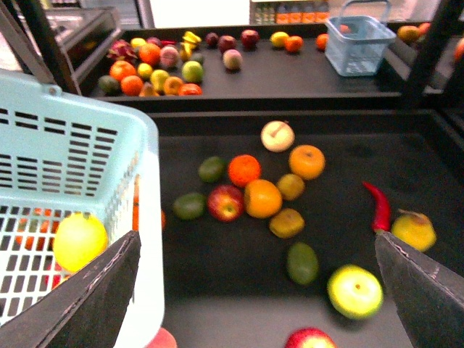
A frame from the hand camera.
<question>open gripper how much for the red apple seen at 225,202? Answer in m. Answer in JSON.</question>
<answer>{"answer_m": 0.084}</answer>
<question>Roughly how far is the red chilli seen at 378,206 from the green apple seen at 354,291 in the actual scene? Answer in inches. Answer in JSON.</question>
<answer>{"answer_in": 10.4}</answer>
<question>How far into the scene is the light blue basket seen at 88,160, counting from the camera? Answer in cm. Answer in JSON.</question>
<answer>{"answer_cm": 40.6}</answer>
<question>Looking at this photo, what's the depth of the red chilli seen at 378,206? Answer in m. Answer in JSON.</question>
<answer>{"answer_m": 0.675}</answer>
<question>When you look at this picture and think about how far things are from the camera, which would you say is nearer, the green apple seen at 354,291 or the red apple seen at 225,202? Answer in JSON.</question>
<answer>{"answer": "green apple"}</answer>
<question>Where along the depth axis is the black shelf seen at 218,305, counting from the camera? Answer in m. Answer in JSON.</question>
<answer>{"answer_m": 0.534}</answer>
